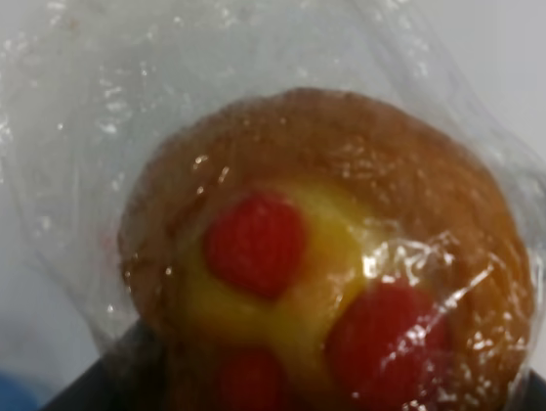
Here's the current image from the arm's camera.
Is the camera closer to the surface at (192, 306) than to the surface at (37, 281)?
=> Yes.
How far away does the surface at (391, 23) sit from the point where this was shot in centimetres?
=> 40.5
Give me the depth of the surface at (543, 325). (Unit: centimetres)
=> 35.5
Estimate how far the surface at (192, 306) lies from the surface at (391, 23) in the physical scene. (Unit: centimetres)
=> 35.1
